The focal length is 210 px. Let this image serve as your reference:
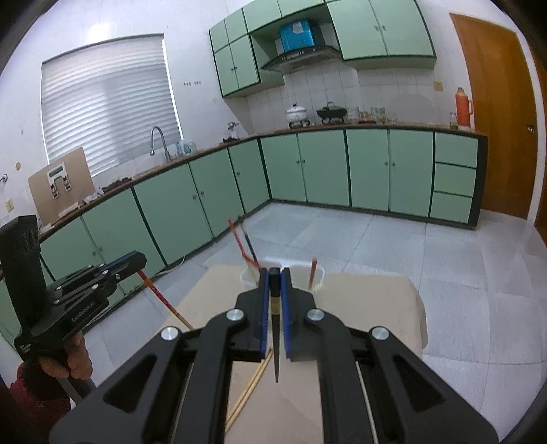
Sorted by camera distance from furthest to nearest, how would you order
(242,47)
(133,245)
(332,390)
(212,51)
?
(212,51), (242,47), (133,245), (332,390)

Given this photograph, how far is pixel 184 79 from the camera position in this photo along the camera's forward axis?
69.01 inches

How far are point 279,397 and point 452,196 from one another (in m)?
1.705

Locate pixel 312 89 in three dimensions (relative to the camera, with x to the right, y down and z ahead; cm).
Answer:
(41.9, -147.9, 194.2)

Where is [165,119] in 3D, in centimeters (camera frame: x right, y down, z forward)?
(-111.7, -106.3, 173.4)

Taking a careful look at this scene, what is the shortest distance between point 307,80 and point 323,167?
110.2 centimetres

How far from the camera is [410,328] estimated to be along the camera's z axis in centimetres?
31.3

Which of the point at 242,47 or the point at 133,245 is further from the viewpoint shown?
the point at 242,47

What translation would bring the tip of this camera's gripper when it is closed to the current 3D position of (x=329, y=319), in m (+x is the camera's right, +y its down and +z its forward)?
(0.021, 0.002, -0.053)

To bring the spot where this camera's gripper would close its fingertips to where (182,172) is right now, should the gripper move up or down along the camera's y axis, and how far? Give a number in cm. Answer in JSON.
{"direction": "up", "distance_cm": 43.1}

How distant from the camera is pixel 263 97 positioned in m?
2.350

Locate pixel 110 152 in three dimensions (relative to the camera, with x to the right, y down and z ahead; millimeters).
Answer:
(-1480, -647, 1375)

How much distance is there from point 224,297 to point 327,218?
4.824ft

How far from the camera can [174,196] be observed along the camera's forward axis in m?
1.456

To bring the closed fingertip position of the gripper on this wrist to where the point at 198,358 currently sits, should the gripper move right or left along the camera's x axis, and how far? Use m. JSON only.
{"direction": "left", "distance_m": 0.027}

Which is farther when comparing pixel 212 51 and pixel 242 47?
pixel 212 51

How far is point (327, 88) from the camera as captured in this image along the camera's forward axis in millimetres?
1844

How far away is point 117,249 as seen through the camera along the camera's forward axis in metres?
1.163

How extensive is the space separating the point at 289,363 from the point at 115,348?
1268mm

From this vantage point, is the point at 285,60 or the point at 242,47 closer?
the point at 285,60

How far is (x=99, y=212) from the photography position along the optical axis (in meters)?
1.029

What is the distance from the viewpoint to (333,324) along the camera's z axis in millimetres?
73

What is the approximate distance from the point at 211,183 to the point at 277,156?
2.426 feet

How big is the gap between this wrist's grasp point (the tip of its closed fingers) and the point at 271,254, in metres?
1.399

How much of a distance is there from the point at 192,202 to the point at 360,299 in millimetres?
1474

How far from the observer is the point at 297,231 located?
5.723 feet

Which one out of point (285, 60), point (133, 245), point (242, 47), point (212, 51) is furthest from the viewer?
point (212, 51)
